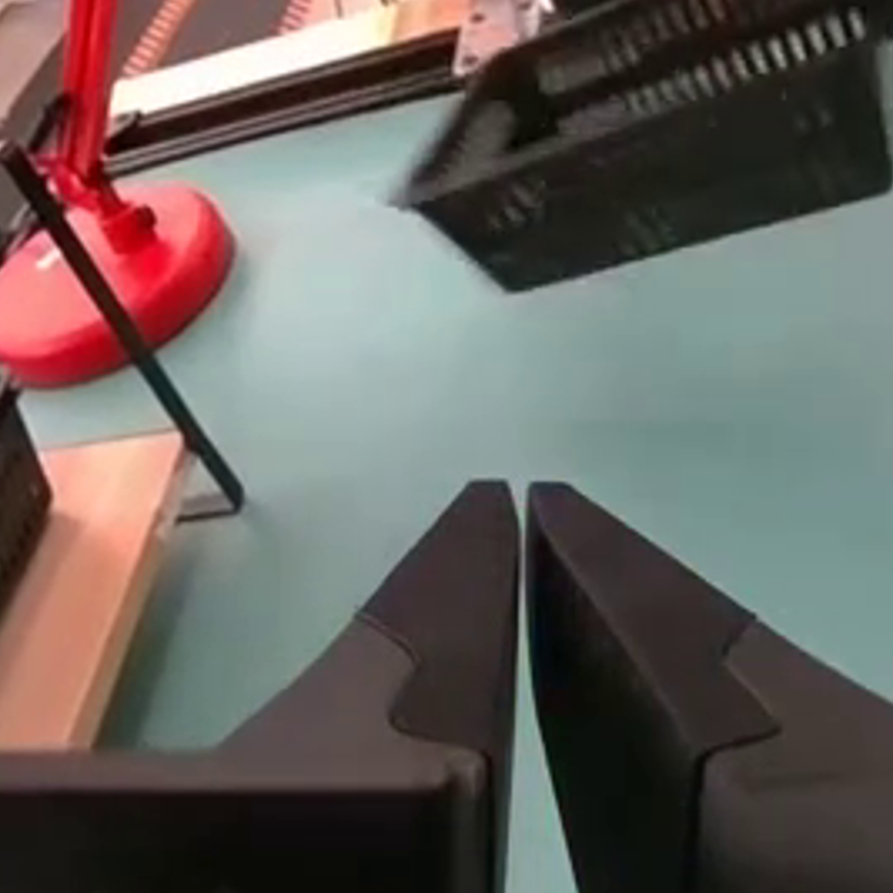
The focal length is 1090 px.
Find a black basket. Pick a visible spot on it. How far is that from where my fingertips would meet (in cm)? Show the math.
Where the fingertips would meet: pixel (521, 527), depth ≈ 11.0 cm
Black basket: pixel (683, 122), depth ≈ 31.2 cm
Forward = object depth − fingertip depth = 31.2 − 11.0 = 20.2 cm
Right of the fingertips ≈ 6.6 cm
Down from the fingertips ≈ -8.1 cm
Distance = √(forward² + right² + down²) = √(20.2² + 6.6² + (-8.1)²) = 22.7 cm
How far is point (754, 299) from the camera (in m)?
0.434
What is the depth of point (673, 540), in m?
0.362
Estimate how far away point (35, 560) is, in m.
0.401
